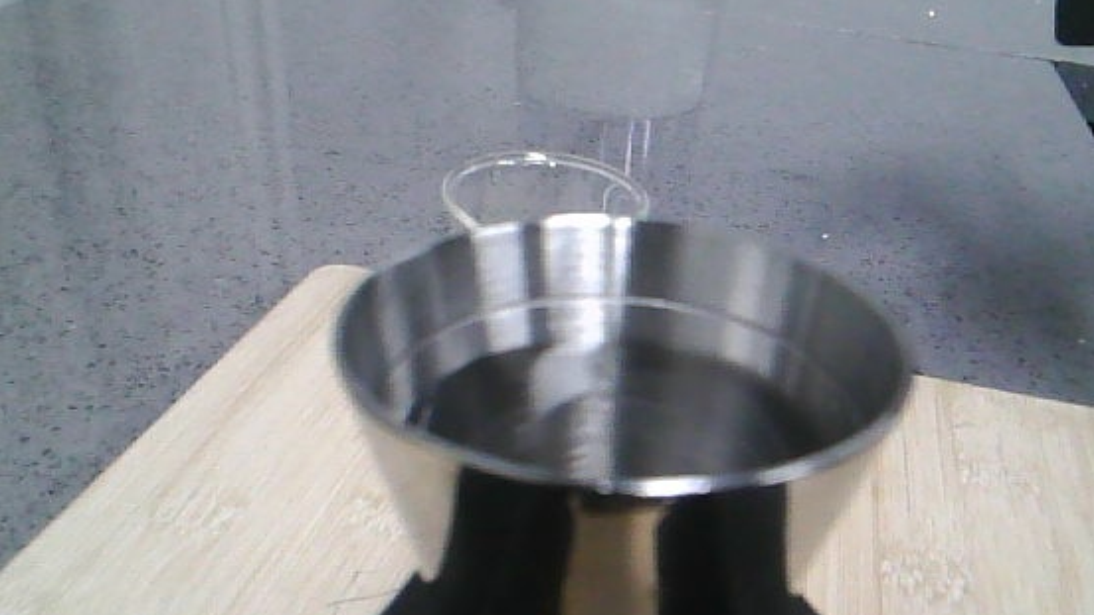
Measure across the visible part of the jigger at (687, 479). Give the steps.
True span ≈ 4.1 cm
Edge pixels: (433, 581), (907, 392)
Apparent span = √((907 − 433)² + (581 − 392)²) = 510 px
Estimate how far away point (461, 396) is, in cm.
9.9
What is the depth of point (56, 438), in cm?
26.1
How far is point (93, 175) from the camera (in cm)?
39.7
